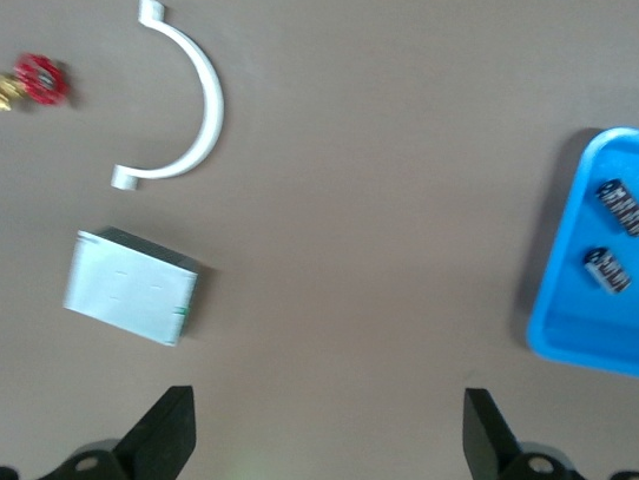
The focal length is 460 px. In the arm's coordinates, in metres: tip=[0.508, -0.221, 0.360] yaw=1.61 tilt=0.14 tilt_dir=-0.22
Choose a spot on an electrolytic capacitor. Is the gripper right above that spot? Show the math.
Electrolytic capacitor: at (617, 198)
Going straight down, the gripper lands at: (359, 223)
Gap right in the picture ≈ 0.268 m
Gap up in the picture ≈ 0.030 m
Picture right, in the arm's axes = (cos(yaw), sin(yaw)) = (cos(1.61), sin(1.61)) = (-0.039, 0.999)
Picture up, in the arm's axes = (-sin(yaw), cos(yaw)) = (-0.999, -0.039)
Move = gap right · picture right + gap up · picture up = 0.268 · (-0.039, 0.999) + 0.030 · (-0.999, -0.039) = (-0.040, 0.267) m
New position = tip + move = (0.508, -0.221) + (-0.040, 0.267) = (0.468, 0.046) m
Length of the move = √((-0.040)² + 0.267²) = 0.270 m
Lined up (within 0.02 m)? 0.270 ≥ 0.02, so no
